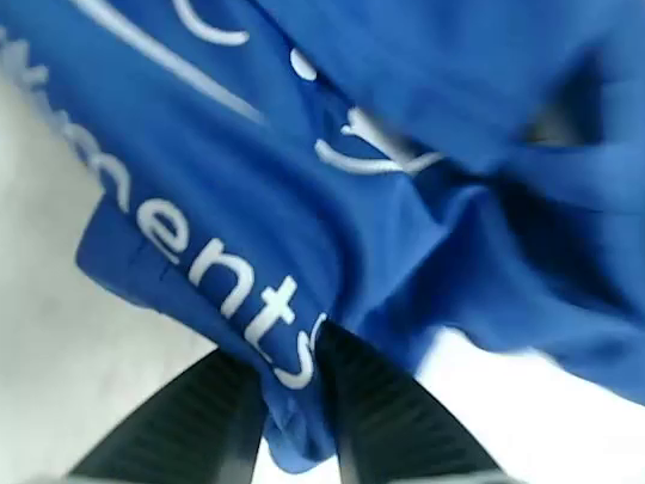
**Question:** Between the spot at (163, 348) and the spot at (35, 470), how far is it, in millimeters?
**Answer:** Between the spot at (35, 470) and the spot at (163, 348), the distance is 67 mm.

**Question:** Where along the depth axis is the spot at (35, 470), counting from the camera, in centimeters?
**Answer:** Measured from the camera, the spot at (35, 470) is 18.8 cm away.

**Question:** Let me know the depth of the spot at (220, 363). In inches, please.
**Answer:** The spot at (220, 363) sits 4.5 in from the camera.

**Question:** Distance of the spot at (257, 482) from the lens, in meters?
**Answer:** The depth of the spot at (257, 482) is 0.190 m.

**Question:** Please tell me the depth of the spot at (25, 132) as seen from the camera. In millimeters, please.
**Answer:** In camera coordinates, the spot at (25, 132) has a depth of 157 mm.

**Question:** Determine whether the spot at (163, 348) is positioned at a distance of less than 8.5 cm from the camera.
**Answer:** No.

